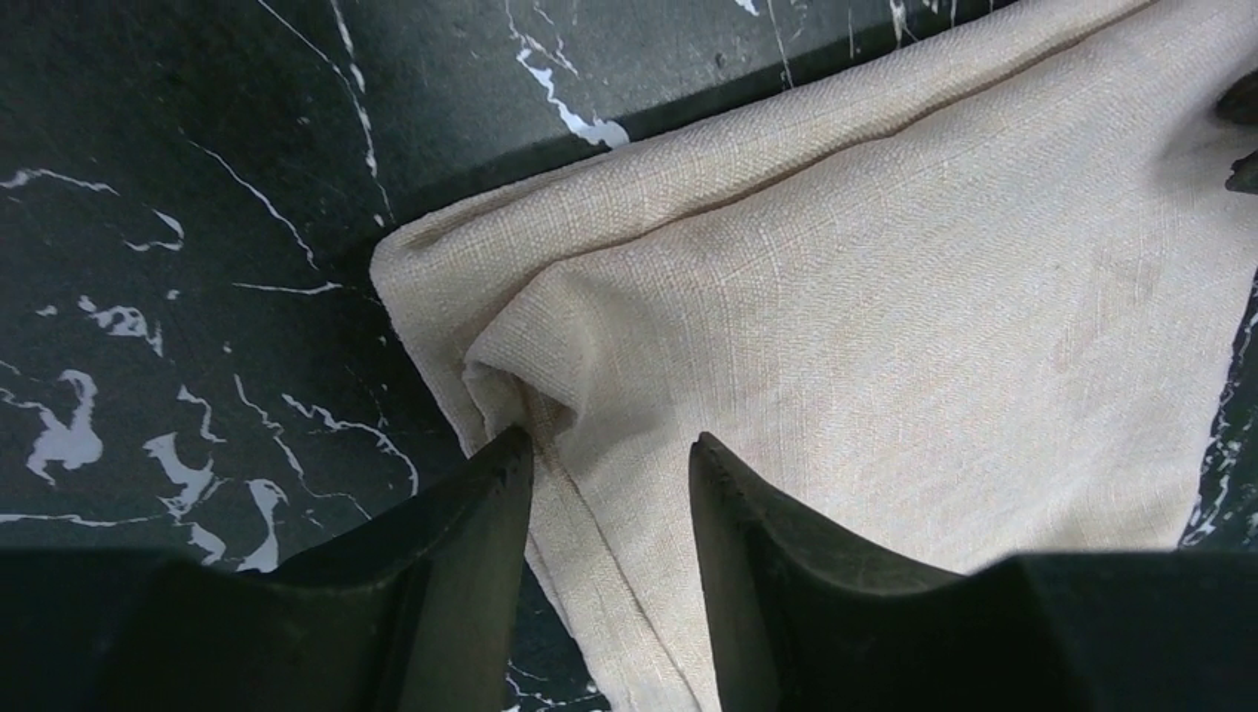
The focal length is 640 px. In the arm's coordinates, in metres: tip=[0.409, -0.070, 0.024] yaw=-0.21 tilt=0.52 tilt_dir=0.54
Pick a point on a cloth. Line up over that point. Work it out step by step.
Cloth: pixel (898, 278)
Going straight down, the gripper lands at: (604, 434)
Offset right in the image ≈ 0.078 m
Offset up in the image ≈ 0.029 m
Image right, in the arm's axes = (cos(yaw), sin(yaw)) = (cos(-0.21), sin(-0.21)) = (0.978, -0.208)
Image up, in the arm's axes = (-sin(yaw), cos(yaw)) = (0.208, 0.978)
Move = offset right × image right + offset up × image up = 0.078 × (0.978, -0.208) + 0.029 × (0.208, 0.978) = (0.082, 0.012) m
Goal = tip + move = (0.409, -0.070) + (0.082, 0.012) = (0.491, -0.058) m
Distance to move = √(0.082² + 0.012²) = 0.083 m
Lined up to begin with (within 0.02 m)? 0.083 ≥ 0.02, so no
